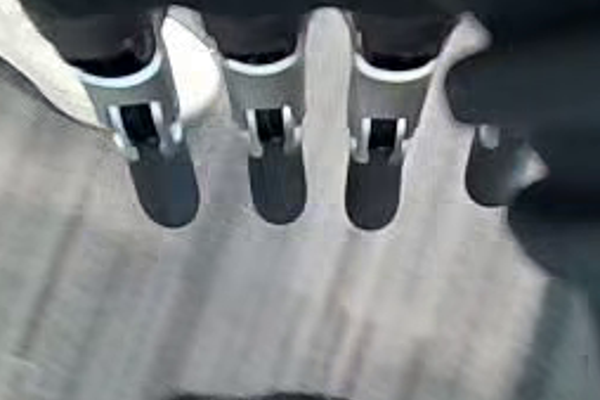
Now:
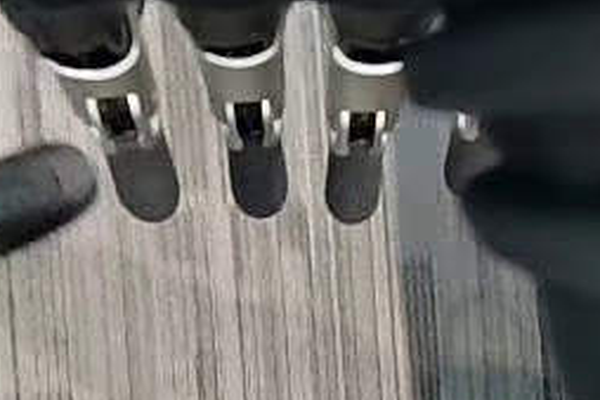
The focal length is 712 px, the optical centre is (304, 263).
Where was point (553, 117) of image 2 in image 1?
on the gripper
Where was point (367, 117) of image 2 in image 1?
on the gripper
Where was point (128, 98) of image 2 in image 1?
on the gripper
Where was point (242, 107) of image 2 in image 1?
on the gripper
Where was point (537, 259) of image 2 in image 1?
on the gripper
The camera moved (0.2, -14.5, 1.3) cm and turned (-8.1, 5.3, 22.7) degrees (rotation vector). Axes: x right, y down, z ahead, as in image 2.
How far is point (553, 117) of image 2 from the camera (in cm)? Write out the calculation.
Match in image 1: it moves with the camera, so can't triangulate
Depth ≈ 6.1 cm
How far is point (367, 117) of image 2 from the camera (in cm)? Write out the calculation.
Match in image 1: it moves with the camera, so can't triangulate
Depth ≈ 15.8 cm
